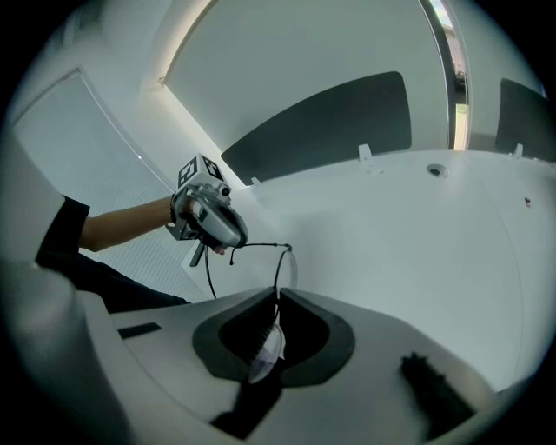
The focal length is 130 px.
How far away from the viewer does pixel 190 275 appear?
20.11 inches

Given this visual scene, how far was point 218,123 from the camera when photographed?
2.052ft

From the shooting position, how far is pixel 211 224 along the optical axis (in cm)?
18.2

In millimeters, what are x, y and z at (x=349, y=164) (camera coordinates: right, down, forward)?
(253, -204, 413)

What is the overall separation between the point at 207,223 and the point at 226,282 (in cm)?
28.0

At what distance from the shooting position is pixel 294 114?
1.164ft

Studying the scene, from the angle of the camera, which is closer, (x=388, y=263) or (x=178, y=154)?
(x=388, y=263)

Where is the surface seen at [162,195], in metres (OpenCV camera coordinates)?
(-0.650, -0.151, 0.585)

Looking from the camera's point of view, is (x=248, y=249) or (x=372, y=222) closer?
(x=372, y=222)

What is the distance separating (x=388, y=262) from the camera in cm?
18.8

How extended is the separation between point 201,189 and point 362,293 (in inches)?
12.83

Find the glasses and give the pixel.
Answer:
[269,348]

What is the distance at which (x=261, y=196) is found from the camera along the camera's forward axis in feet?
1.977

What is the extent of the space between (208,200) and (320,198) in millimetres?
306

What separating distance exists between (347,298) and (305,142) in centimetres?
48.1

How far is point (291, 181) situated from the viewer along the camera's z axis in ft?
1.784

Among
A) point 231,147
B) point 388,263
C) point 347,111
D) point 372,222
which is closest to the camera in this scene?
point 388,263

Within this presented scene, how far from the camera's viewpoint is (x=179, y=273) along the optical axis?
2.082ft
